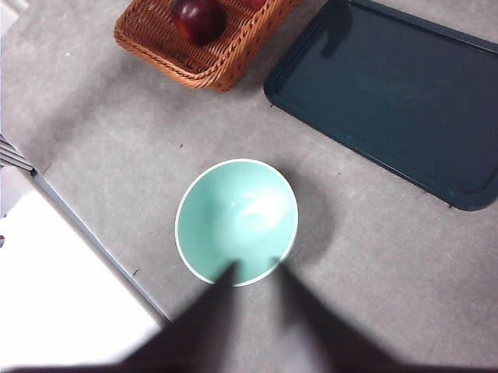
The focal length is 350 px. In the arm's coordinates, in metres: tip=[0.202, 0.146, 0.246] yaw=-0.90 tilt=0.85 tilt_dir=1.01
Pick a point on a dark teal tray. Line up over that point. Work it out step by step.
Dark teal tray: at (398, 85)
Where the gripper would land: (341, 315)
Error right in the image ≈ 0.080 m
Error up in the image ≈ 0.223 m
Image right, in the arm's axes = (cos(yaw), sin(yaw)) = (cos(-0.90), sin(-0.90)) = (0.622, -0.783)
Image up, in the arm's axes = (-sin(yaw), cos(yaw)) = (0.783, 0.622)
Move = error right · image right + error up · image up = 0.080 · (0.622, -0.783) + 0.223 · (0.783, 0.622) = (0.224, 0.076) m
New position = tip + move = (0.202, 0.146) + (0.224, 0.076) = (0.426, 0.222) m
Distance to move = √(0.224² + 0.076²) = 0.237 m
Lined up before the move (within 0.02 m)? 0.237 ≥ 0.02, so no
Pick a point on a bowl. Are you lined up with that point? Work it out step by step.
Bowl: at (237, 213)
Where the gripper would land: (341, 315)
Error right in the image ≈ -0.098 m
Error up in the image ≈ 0.103 m
Image right, in the arm's axes = (cos(yaw), sin(yaw)) = (cos(-0.90), sin(-0.90)) = (0.622, -0.783)
Image up, in the arm's axes = (-sin(yaw), cos(yaw)) = (0.783, 0.622)
Move = error right · image right + error up · image up = -0.098 · (0.622, -0.783) + 0.103 · (0.783, 0.622) = (0.020, 0.141) m
New position = tip + move = (0.202, 0.146) + (0.020, 0.141) = (0.222, 0.287) m
Distance to move = √(0.020² + 0.141²) = 0.142 m
Lined up (within 0.02 m)? 0.142 ≥ 0.02, so no
